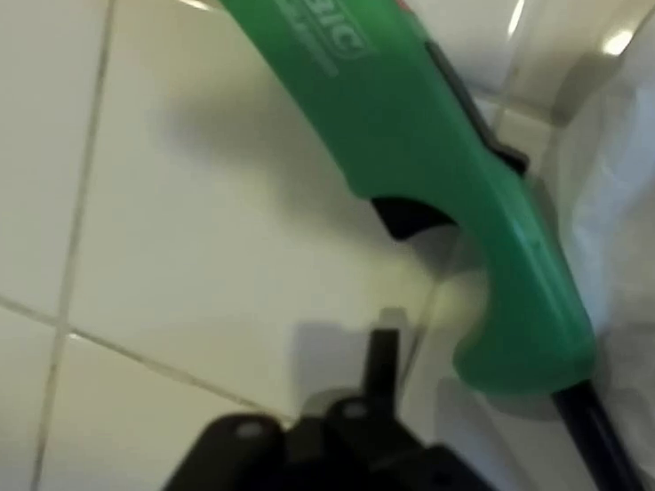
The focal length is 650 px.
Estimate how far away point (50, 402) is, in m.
0.218
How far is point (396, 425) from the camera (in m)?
0.115
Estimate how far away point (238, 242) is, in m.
0.189
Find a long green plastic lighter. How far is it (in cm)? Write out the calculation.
Pixel: (341, 43)
Endpoints: (356, 195), (470, 121)
Size in pixels = √((470 - 356)² + (195 - 121)²) = 136 px
True size ≈ 3.3 cm
Distance from the camera = focal length · true size / size in pixels = 650 · 3.3 / 136 = 15.8 cm
